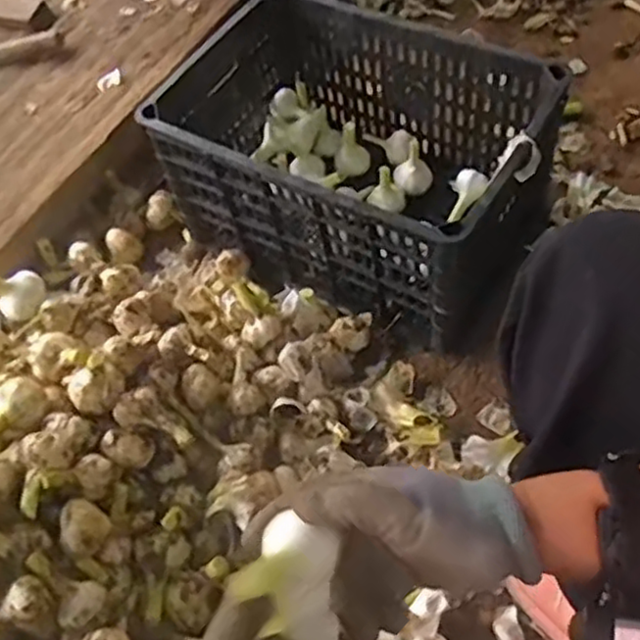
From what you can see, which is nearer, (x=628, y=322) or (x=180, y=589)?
(x=628, y=322)

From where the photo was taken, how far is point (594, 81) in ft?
3.65

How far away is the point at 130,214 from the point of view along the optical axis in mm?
1070

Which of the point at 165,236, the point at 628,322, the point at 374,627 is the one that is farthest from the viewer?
the point at 165,236

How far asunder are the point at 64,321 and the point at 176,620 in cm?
38.9

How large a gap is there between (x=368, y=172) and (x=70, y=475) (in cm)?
57.6

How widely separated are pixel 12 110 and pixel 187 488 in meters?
0.71

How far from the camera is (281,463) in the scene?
799mm

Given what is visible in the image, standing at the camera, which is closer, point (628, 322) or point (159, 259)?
point (628, 322)

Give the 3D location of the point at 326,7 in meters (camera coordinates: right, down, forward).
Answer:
(0.010, -0.415, 0.936)

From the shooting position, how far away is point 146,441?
75.9 centimetres

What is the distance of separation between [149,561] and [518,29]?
3.370 feet

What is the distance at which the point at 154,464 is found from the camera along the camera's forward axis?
30.14 inches

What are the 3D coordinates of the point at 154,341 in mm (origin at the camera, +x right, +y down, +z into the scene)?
(-191, 26, 803)

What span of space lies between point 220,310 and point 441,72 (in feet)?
1.38

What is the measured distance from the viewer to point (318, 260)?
0.89 metres

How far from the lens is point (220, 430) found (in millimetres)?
826

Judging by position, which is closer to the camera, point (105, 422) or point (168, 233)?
point (105, 422)

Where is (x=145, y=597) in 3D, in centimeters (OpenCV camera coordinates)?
(-18.2, 28.9, 71.0)

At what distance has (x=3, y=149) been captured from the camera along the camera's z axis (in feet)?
3.51

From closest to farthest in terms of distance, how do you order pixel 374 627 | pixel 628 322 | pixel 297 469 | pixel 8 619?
pixel 374 627 → pixel 628 322 → pixel 8 619 → pixel 297 469

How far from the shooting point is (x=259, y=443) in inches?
31.43

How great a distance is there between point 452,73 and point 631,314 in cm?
57.5
